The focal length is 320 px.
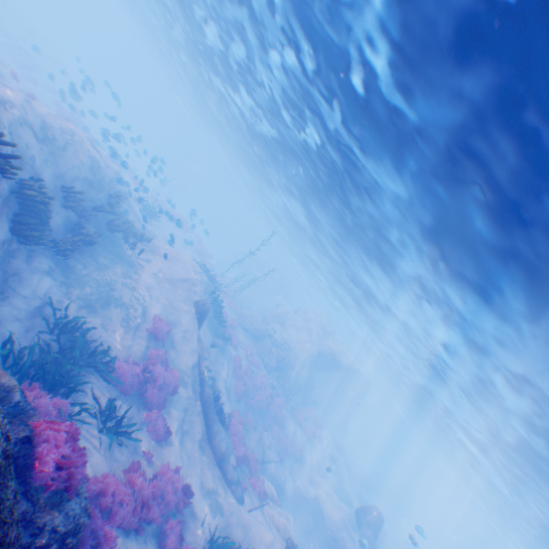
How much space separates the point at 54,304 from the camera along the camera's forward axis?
10.8 meters

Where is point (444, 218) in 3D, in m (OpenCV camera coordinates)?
(5.94, -1.94, 11.48)

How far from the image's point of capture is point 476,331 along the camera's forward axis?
14512 mm

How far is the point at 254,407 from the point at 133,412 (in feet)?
45.2

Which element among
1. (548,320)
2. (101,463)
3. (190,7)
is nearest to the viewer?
(101,463)

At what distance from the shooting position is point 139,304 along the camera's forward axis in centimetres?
1493

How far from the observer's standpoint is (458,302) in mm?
14340

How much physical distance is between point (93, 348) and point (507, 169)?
13.5 meters

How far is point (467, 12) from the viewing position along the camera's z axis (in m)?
6.69

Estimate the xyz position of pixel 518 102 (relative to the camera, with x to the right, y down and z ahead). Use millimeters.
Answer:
(5005, -3522, 6876)

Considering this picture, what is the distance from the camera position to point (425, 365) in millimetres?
25344

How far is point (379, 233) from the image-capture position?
57.1ft

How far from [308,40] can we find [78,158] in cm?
1081

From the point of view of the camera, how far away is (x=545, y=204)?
7742mm

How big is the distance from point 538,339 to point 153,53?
64915 mm

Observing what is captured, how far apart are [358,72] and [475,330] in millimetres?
11692

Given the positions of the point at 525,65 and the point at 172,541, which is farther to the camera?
the point at 172,541

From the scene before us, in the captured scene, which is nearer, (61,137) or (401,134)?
(401,134)

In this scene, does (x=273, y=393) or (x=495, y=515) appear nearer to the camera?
(x=273, y=393)

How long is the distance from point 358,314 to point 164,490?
102ft

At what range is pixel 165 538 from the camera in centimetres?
810

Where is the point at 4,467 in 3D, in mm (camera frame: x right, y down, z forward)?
(-1990, 1429, 2280)

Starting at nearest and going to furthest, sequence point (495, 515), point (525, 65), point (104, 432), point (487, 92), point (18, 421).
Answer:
point (18, 421)
point (525, 65)
point (487, 92)
point (104, 432)
point (495, 515)
